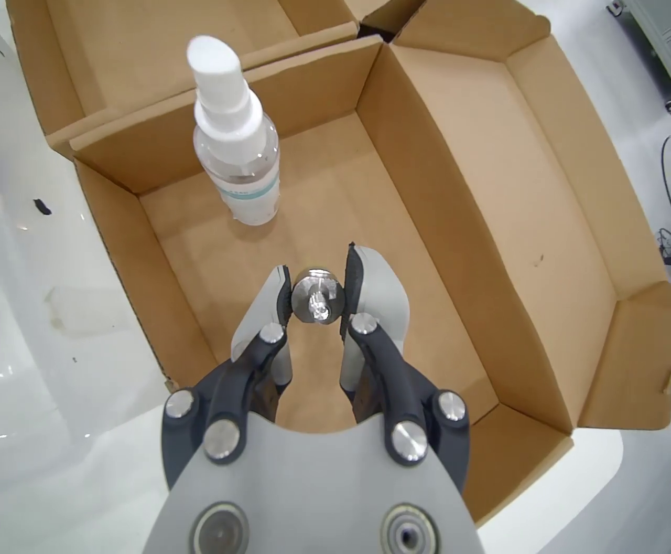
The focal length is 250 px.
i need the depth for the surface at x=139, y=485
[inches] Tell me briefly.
Approximately 7.2 inches.
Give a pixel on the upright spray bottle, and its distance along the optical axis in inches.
x=237, y=152, 4.2 inches
